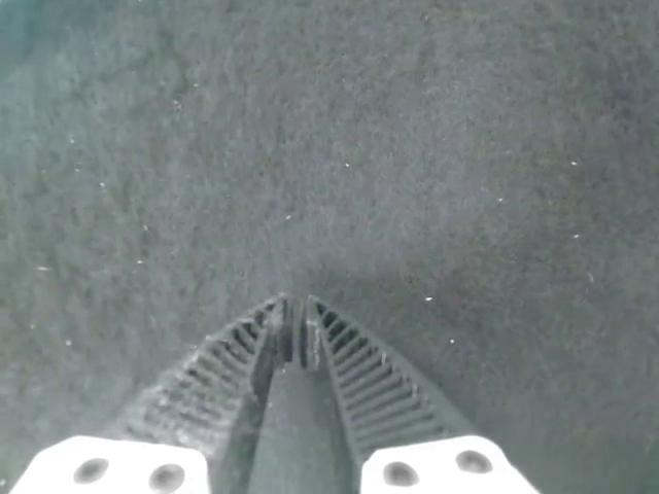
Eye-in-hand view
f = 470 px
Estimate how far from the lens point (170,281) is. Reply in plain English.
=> Looking through the camera, point (170,281) is about 13.6 cm away.
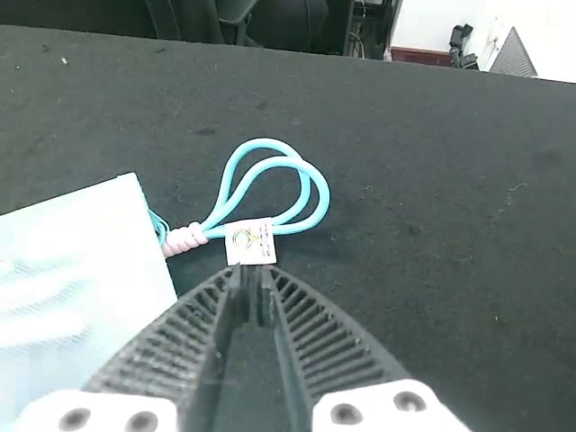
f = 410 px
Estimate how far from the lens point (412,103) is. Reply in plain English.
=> Looking through the camera, point (412,103) is about 32.5 cm away.
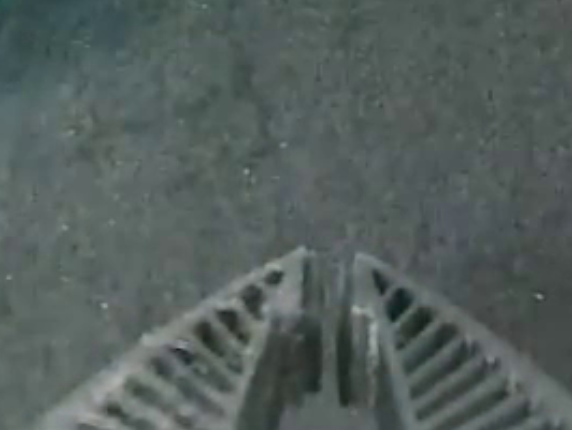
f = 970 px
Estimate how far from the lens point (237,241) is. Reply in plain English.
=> Looking through the camera, point (237,241) is about 17.2 cm away.
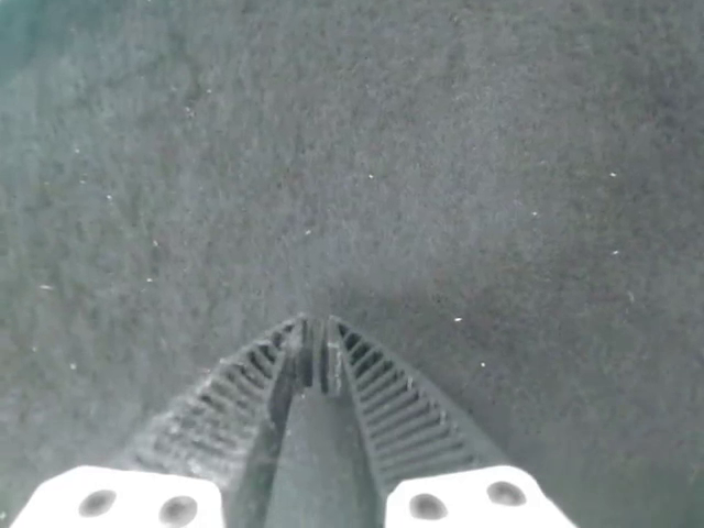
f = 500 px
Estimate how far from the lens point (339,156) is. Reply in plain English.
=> Looking through the camera, point (339,156) is about 13.9 cm away.
